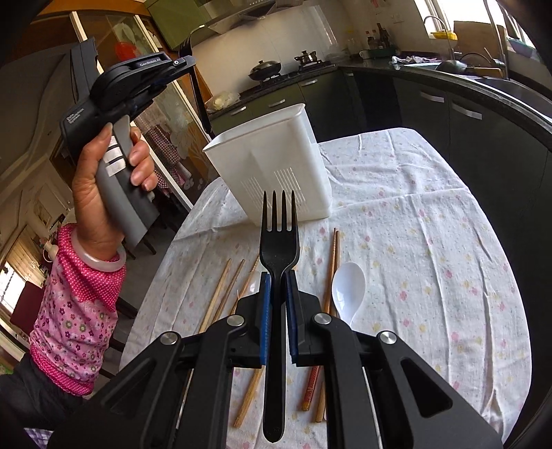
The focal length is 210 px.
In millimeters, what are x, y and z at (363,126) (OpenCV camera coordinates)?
(772, -883, 1579)

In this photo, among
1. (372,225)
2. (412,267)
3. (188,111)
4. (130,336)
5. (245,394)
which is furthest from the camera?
(188,111)

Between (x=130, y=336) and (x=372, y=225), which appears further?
(x=130, y=336)

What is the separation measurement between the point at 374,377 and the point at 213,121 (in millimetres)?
2009

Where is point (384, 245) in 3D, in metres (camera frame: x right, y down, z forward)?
(0.134, 0.021, 0.234)

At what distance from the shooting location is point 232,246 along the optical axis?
357 mm

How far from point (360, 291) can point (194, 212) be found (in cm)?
44.5

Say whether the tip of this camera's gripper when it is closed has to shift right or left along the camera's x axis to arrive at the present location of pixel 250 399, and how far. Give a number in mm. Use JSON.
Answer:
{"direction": "left", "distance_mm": 25}

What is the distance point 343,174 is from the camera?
36.6cm

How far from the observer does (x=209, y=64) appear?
1709 mm

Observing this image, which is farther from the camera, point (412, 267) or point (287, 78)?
point (287, 78)

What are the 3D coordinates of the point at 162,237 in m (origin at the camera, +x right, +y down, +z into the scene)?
(-1.266, 0.109, 2.169)

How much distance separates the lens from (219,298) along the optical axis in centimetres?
28.5

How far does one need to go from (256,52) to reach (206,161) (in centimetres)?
133.5

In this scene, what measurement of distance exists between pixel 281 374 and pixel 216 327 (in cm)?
3.6

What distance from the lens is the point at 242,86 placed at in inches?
75.13

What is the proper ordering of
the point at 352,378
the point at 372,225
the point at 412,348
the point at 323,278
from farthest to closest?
the point at 372,225, the point at 323,278, the point at 412,348, the point at 352,378

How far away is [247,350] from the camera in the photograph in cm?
6.9

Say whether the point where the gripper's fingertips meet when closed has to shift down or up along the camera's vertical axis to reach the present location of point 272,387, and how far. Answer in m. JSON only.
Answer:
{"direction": "down", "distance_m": 0.030}

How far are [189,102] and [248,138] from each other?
174.5 cm

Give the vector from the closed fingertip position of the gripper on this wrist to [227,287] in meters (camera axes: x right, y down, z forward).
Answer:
(-0.069, 0.050, 0.166)

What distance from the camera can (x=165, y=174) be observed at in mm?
1083

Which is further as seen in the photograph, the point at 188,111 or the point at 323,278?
the point at 188,111

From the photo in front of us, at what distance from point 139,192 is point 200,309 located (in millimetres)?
198

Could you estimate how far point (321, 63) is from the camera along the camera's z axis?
1487 mm

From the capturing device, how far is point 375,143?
403 millimetres

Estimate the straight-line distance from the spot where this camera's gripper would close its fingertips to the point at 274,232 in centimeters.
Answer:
3.6
